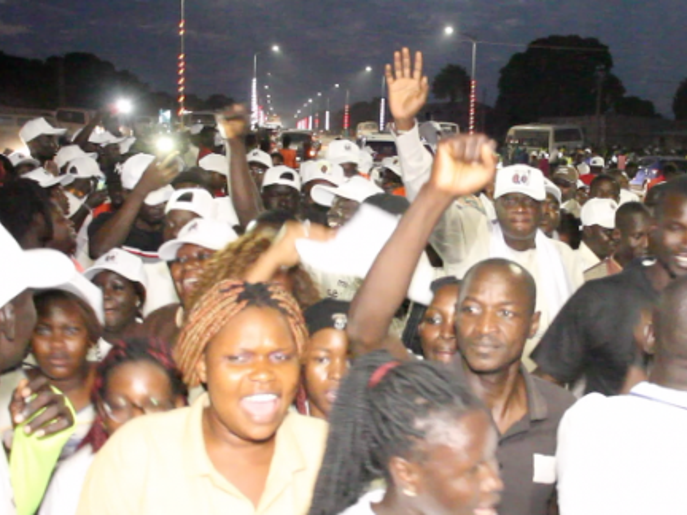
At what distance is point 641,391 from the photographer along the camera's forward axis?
2.21 m

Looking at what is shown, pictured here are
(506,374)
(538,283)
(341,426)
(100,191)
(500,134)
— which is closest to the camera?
(341,426)

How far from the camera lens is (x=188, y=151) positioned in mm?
10560

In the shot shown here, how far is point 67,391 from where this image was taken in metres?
3.49

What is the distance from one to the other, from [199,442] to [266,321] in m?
0.39

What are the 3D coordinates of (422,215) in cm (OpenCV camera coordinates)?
(28, -15, 289)

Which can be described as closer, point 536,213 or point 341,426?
point 341,426

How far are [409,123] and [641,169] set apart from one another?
17.6m

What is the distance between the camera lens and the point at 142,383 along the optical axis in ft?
10.1

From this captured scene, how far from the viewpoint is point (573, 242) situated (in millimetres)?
8422

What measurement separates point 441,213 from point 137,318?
7.67 ft

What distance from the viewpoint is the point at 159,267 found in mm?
5282

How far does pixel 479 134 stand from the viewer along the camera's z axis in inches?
115

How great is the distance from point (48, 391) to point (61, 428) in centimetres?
13

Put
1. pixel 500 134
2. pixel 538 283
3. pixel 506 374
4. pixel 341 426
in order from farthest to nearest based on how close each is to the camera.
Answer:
pixel 500 134, pixel 538 283, pixel 506 374, pixel 341 426

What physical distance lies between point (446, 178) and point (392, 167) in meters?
8.52

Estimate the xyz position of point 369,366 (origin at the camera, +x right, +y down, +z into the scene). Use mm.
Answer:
(74, 305, 2300)

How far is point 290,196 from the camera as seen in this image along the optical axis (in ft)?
25.1

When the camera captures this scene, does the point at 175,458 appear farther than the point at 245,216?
No

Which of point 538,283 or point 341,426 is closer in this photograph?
point 341,426

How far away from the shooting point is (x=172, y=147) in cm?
633

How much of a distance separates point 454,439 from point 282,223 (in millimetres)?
2290

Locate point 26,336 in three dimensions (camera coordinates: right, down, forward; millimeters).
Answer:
(-990, 246, 2630)
